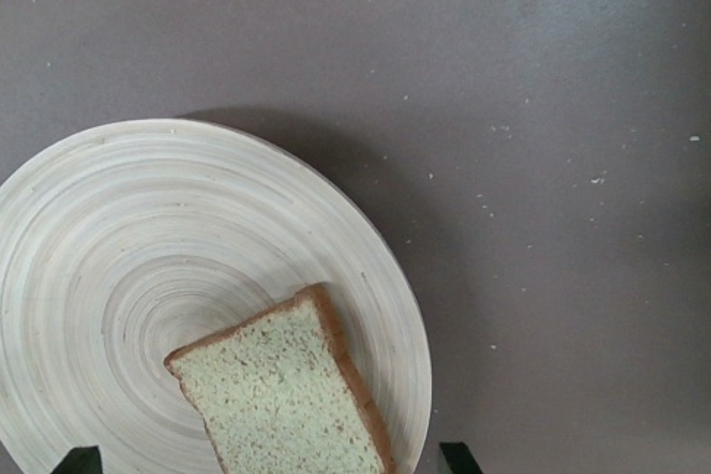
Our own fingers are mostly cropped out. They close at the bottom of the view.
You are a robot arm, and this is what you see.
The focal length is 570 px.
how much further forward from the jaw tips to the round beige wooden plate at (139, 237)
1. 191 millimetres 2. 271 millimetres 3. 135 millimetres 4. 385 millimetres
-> 1
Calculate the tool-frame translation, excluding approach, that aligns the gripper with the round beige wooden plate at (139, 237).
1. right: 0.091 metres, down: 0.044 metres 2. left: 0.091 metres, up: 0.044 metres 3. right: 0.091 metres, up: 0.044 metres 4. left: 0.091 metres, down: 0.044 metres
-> 2
